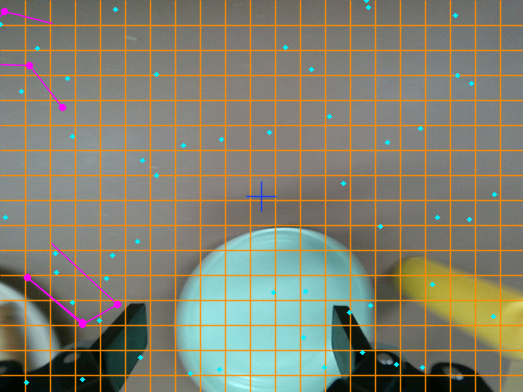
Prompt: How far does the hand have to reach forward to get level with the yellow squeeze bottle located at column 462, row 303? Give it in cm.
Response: 9.7

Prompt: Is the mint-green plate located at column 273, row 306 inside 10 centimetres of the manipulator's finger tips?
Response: no

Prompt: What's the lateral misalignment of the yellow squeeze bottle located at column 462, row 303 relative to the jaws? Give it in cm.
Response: right: 18.0

